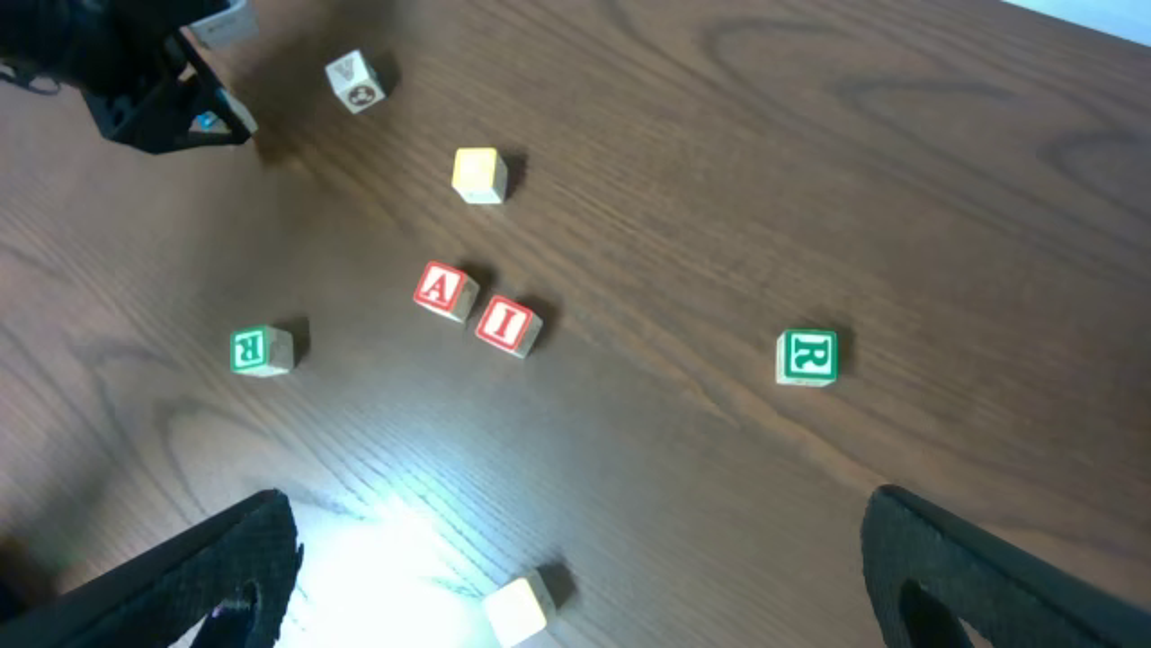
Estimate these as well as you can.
Which border of the image, left or right, is farther from the green cube at [261, 351]?
1: left 2: right
2
Suppose the block at [804, 350] and the green cube at [261, 351] swapped spots. In the image, which side of the block at [804, 350] would the green cube at [261, 351] then be on: left or right?
1: right 2: left
1
